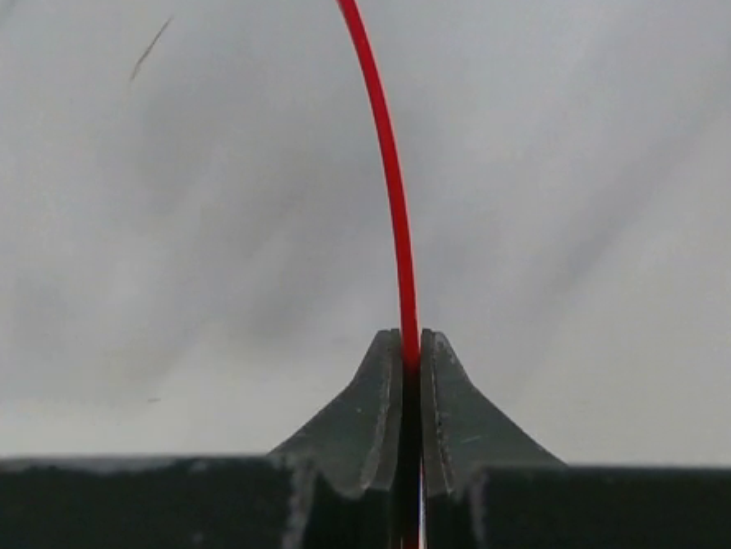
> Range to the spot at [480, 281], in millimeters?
208 millimeters or so.
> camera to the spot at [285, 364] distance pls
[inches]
It's roughly 8.6 inches from the lens.
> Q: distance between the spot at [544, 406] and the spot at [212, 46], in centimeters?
Somewhere around 16.2 centimeters.
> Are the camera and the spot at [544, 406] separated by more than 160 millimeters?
Yes
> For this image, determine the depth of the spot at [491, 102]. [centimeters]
It's roughly 20.6 centimeters from the lens.
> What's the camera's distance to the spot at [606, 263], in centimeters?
It's about 20.2 centimeters away.
